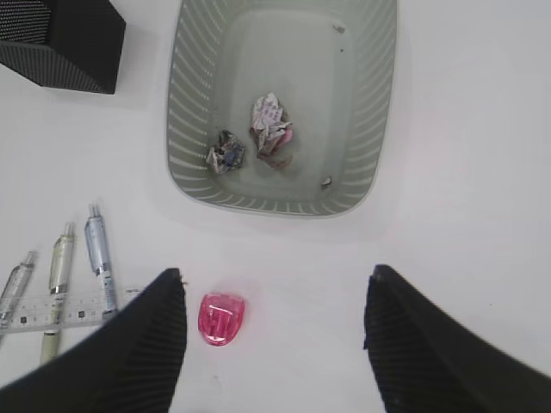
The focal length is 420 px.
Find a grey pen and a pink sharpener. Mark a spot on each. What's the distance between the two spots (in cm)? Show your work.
Grey pen: pixel (96, 238), depth ≈ 37.4 cm
Pink sharpener: pixel (222, 310), depth ≈ 35.7 cm
Gap in the image plane ≈ 12.7 cm
Depth gap = 37.4 - 35.7 = 1.7 cm
Distance = √(gap in the image plane² + depth gap²) = √(12.7² + 1.7²) = 12.8 cm
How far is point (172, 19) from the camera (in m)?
0.400
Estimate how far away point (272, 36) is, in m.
0.393
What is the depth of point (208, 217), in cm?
38.1
